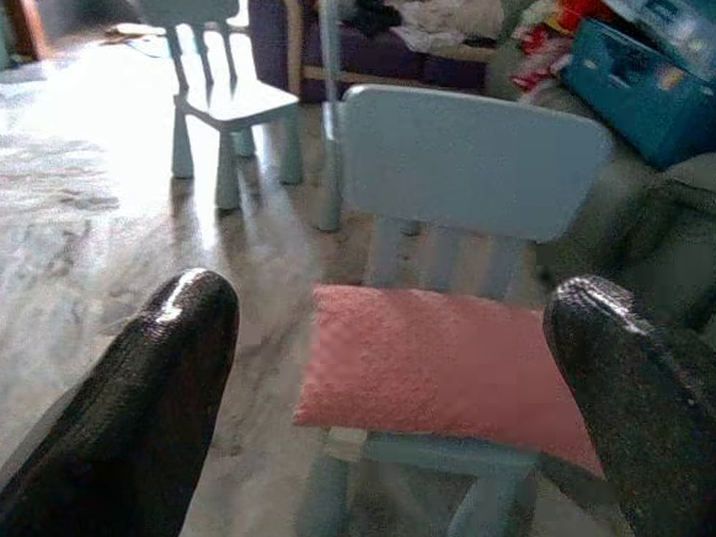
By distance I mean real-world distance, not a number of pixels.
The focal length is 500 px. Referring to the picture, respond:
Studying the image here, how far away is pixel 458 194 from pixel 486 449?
1.098ft

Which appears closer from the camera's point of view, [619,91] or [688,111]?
[688,111]

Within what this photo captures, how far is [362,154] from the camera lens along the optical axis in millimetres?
671

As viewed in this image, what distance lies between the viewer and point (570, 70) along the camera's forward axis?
4.245 feet

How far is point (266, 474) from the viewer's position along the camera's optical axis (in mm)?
860

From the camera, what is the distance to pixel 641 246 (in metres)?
0.926

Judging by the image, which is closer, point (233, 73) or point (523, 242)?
point (523, 242)

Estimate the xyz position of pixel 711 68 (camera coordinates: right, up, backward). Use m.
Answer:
(0.605, 0.344, -0.848)

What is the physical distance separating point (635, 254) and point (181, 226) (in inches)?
42.58

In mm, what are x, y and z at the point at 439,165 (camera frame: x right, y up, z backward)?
(110, 138, -671)

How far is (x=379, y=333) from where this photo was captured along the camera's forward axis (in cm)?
67.1

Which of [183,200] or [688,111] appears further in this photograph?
[183,200]

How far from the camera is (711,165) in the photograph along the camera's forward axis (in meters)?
0.808

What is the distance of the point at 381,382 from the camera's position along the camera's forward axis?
618 mm

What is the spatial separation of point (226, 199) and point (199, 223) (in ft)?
0.334

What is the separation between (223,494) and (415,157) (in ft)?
2.028

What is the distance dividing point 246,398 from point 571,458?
0.591 metres

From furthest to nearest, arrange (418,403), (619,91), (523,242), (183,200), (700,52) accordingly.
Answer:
(183,200)
(619,91)
(700,52)
(523,242)
(418,403)

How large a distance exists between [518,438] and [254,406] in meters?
0.528

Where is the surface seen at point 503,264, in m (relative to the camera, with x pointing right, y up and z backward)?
(0.218, 0.005, -0.751)

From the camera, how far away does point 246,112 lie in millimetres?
1338

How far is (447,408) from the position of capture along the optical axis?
23.85 inches

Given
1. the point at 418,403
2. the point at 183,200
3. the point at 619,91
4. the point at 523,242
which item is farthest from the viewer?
the point at 183,200
